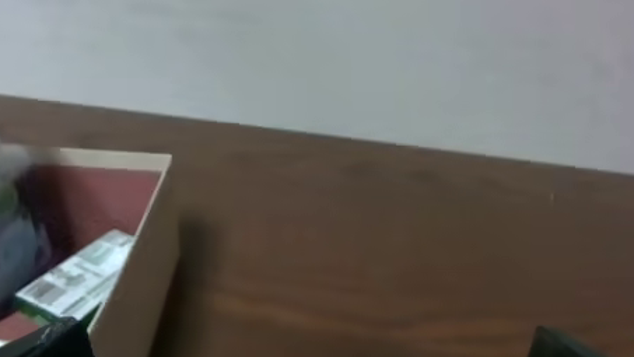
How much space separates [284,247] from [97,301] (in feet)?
0.543

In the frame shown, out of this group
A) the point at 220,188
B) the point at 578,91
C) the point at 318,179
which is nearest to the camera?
the point at 220,188

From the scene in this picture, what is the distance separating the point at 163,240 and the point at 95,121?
0.361m

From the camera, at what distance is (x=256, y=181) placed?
1.634 feet

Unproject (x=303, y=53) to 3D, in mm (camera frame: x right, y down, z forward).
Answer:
(-18, -153, 564)

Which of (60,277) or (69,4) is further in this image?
(69,4)

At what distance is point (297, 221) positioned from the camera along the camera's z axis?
438mm

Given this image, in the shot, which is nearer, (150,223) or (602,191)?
(150,223)

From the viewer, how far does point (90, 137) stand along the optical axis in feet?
1.805

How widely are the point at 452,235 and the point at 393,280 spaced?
0.100 meters

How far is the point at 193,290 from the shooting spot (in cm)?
34.3

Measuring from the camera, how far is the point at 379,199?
0.490 metres

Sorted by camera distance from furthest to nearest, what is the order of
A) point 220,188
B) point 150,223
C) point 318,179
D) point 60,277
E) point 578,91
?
point 578,91 → point 318,179 → point 220,188 → point 60,277 → point 150,223

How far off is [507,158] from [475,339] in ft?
1.122

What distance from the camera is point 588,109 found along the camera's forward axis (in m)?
0.561

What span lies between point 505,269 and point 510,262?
0.013 meters

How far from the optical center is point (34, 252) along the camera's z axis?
306 millimetres

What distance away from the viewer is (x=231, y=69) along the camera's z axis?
0.584m

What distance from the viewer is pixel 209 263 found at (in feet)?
1.223

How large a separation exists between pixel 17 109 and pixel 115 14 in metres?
0.195

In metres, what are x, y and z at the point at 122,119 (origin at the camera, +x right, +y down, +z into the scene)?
(-0.262, -0.079, 0.606)

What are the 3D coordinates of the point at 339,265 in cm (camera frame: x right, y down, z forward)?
(1.9, 7.5, 38.8)

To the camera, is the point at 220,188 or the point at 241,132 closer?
the point at 220,188
